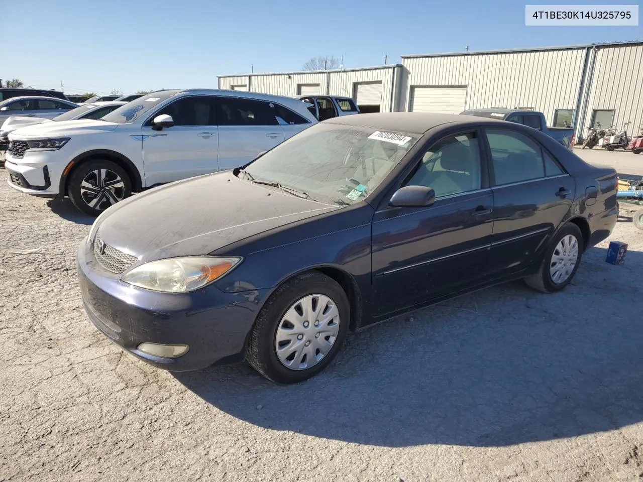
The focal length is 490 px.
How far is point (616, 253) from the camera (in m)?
5.40
